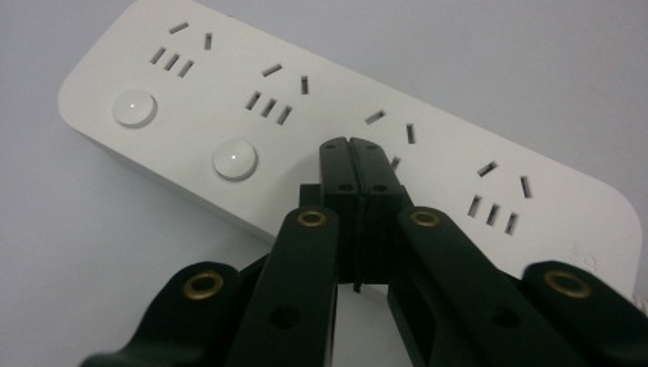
Operator: depth from camera for the round switch button
A rough figure will do.
Robot: 4 inches.
